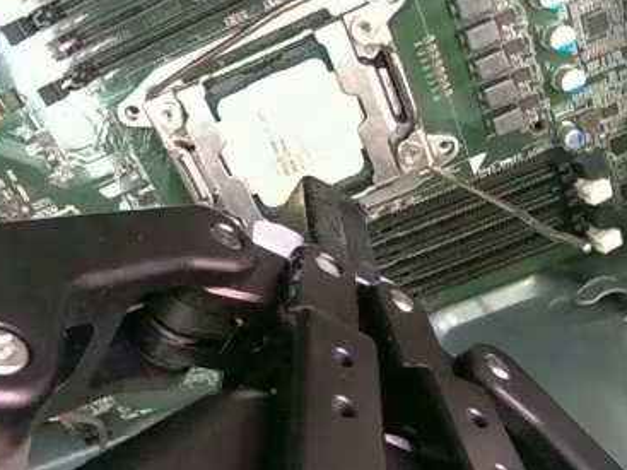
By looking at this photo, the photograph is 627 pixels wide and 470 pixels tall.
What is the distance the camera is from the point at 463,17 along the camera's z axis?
0.223 metres

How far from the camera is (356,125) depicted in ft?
0.770

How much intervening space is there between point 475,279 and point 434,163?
53 mm

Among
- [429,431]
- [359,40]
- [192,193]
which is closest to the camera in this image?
[429,431]

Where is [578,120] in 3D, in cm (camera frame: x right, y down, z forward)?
(9.3, -4.0, 24.4)

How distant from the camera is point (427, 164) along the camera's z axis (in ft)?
0.805

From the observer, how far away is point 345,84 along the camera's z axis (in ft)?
0.746

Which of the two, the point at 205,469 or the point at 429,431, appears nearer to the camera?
the point at 205,469

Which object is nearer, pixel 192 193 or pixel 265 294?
pixel 265 294

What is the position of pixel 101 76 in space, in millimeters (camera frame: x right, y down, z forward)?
(-72, -54, 227)

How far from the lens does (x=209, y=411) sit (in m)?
0.081

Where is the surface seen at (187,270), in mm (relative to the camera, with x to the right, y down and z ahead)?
(-20, 6, 104)

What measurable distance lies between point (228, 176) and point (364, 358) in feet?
0.501

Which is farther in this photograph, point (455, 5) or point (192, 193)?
point (192, 193)

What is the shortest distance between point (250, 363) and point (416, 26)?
153 mm

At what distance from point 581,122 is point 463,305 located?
0.082 m

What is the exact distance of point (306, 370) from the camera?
0.086 meters

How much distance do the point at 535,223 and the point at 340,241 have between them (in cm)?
14.0

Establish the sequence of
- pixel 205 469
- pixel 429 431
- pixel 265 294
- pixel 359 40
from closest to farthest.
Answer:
1. pixel 205 469
2. pixel 429 431
3. pixel 265 294
4. pixel 359 40

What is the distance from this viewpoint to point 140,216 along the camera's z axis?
0.105 meters

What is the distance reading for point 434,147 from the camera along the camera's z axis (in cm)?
24.6

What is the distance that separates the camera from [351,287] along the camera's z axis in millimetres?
124

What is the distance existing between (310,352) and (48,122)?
7.09 inches
